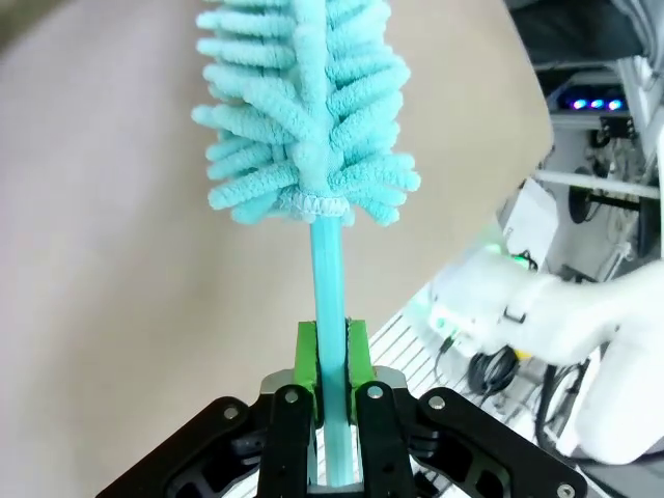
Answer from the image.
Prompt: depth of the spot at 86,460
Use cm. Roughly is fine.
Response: About 26 cm

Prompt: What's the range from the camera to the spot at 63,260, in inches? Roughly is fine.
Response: About 9 in

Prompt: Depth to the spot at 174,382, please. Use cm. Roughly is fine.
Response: About 29 cm

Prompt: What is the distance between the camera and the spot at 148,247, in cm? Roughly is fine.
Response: About 26 cm

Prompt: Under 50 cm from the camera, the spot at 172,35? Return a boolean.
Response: True

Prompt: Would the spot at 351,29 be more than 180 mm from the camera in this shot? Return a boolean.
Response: False

